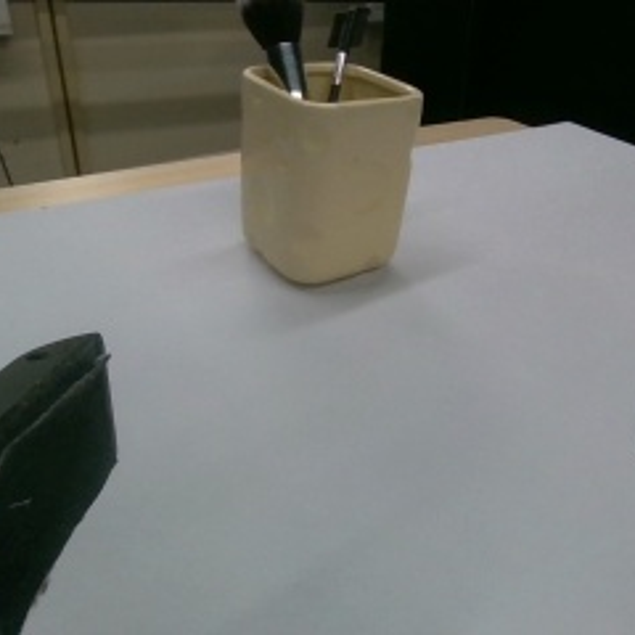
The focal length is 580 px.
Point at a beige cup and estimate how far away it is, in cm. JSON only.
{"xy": [326, 152], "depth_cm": 29.0}
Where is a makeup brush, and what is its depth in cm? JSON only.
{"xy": [284, 41], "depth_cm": 31.5}
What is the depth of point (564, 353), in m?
0.312
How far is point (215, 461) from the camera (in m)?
0.231
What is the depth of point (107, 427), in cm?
8.9
